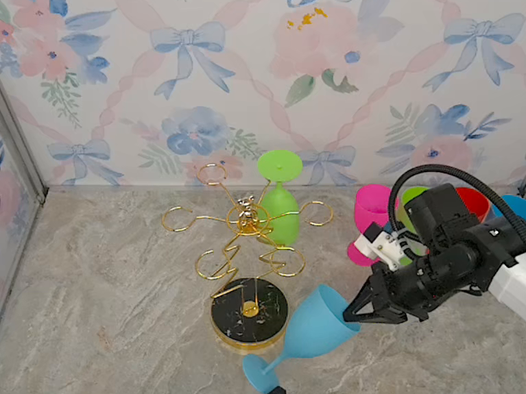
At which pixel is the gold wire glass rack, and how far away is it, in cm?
(249, 308), 99.9 cm
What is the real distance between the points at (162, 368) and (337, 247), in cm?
45.4
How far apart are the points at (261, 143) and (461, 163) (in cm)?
48.3
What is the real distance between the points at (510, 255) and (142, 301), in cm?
71.4
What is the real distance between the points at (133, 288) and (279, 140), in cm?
46.3
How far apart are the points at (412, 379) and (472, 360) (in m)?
0.125
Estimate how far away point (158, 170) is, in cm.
122.7
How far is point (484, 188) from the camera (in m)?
0.574
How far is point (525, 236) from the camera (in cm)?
55.2
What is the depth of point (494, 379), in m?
0.937
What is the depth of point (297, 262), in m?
1.103
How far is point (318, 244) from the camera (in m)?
1.134
